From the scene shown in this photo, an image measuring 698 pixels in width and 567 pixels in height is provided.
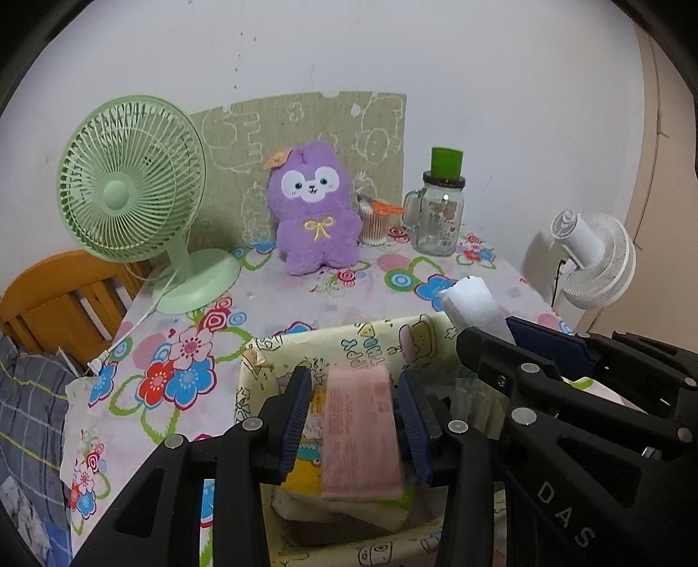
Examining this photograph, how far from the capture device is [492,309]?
125 millimetres

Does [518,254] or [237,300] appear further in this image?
[518,254]

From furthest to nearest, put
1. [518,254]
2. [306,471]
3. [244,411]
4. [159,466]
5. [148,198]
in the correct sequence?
[518,254]
[148,198]
[244,411]
[306,471]
[159,466]

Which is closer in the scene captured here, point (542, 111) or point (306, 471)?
point (306, 471)

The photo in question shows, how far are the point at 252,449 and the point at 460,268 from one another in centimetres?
42.7

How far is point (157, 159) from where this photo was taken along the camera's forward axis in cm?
19.8

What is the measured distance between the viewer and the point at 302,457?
125mm

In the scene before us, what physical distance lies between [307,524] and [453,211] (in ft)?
1.474

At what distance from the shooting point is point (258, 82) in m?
0.314

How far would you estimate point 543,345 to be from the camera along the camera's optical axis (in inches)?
4.28

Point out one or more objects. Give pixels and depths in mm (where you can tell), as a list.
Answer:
- green desk fan (131, 183)
- cream printed fabric basket (349, 349): 198 mm
- wooden chair (57, 297)
- purple plush toy (314, 210): 378 mm
- green lid (446, 163): 357 mm
- pink tissue pack (360, 432)

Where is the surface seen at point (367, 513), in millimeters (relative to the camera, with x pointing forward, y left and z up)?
(123, -9, -122)

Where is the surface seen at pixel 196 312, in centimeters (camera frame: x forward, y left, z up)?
(35.7, 23.4, -1.1)

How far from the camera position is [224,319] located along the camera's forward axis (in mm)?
344

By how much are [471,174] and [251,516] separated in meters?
0.639

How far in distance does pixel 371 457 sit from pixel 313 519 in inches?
3.07

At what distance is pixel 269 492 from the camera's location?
12.2cm

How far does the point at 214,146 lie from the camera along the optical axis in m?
0.369
